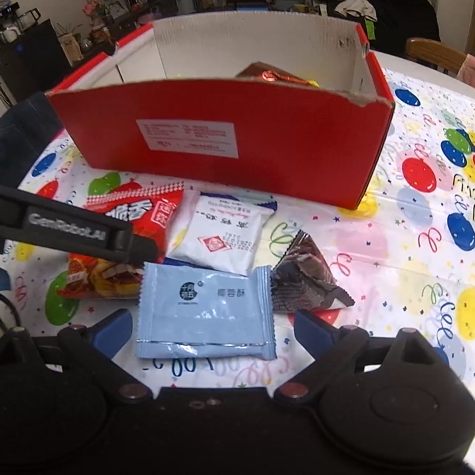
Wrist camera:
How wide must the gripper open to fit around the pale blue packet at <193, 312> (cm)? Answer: 5.4 centimeters or so.
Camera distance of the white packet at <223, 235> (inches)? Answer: 7.7 inches from the camera.
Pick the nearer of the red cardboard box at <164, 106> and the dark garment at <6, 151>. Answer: It looks like the red cardboard box is nearer.
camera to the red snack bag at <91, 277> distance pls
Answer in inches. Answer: Maybe 6.9 inches.
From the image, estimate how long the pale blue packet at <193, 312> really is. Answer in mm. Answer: Around 81 millimeters, longest side.
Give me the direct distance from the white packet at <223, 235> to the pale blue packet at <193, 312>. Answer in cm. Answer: 6.3 centimeters
